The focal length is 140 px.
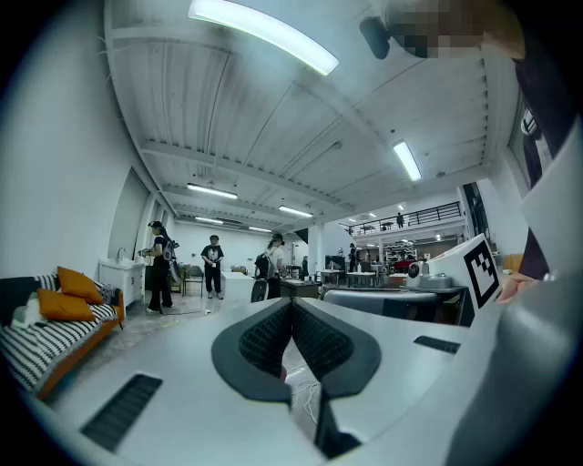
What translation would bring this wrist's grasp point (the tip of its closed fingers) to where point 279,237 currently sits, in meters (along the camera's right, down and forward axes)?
(-0.198, 0.044, 2.357)

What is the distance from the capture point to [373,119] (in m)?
1.436

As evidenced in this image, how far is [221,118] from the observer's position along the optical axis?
155.4cm

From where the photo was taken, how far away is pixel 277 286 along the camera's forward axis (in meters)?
2.274

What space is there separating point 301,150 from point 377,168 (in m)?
1.680

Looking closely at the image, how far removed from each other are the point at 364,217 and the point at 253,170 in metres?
4.723

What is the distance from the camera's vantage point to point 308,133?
1.889 m

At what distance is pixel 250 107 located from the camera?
4.723 feet

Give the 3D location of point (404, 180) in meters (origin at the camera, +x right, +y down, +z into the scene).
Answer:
(2.784, -1.248, 2.687)

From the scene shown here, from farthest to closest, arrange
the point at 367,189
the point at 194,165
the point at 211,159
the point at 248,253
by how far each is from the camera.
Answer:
the point at 248,253
the point at 367,189
the point at 194,165
the point at 211,159

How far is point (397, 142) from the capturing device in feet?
4.686

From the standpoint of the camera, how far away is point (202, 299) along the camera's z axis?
9.883 ft

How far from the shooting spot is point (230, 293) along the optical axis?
11.154ft

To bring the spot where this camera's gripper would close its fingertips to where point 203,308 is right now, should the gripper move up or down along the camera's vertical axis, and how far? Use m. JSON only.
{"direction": "down", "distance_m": 1.625}

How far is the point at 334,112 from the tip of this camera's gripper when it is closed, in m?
2.238

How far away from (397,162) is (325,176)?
62.14 inches

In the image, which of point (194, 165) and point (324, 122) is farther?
point (194, 165)

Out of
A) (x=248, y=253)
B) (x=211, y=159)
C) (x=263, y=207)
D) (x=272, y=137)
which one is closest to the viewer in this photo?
(x=272, y=137)

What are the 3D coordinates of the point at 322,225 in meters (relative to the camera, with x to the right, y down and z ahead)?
(1.268, -0.247, 5.185)

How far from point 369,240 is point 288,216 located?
11.574 ft

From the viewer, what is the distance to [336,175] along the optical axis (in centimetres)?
295.5

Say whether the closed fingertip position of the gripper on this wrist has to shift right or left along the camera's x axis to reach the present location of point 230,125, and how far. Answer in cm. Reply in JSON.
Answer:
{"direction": "left", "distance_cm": 89.7}

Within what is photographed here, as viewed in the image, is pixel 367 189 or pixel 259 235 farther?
pixel 259 235

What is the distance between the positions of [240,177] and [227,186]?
0.663 metres

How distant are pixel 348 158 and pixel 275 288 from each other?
9.036 feet

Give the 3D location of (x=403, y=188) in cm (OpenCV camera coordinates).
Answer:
(310.2, -117.6, 306.7)

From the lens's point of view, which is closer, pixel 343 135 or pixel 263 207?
pixel 343 135
